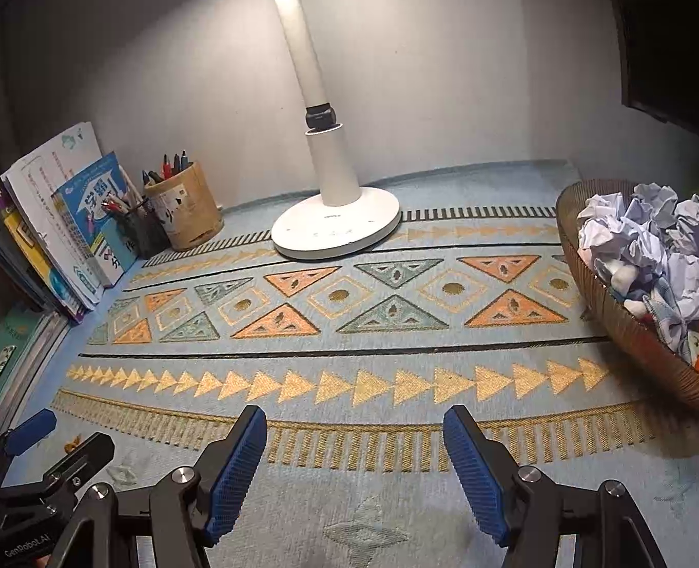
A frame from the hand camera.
Seen from the camera, of the surface at (163, 189) and the surface at (218, 465) the further one is the surface at (163, 189).
A string stretched from the surface at (163, 189) to the surface at (495, 481) would measure 0.488 m.
Between the surface at (319, 261) and the surface at (530, 306), the one closer to the camera is the surface at (530, 306).
In camera coordinates, the surface at (559, 309) has a depth of 0.217 m.
Looking through the camera, the surface at (495, 481) is about 0.063 m away.
From where the picture was taken, the surface at (575, 495) is about 0.055 m away.
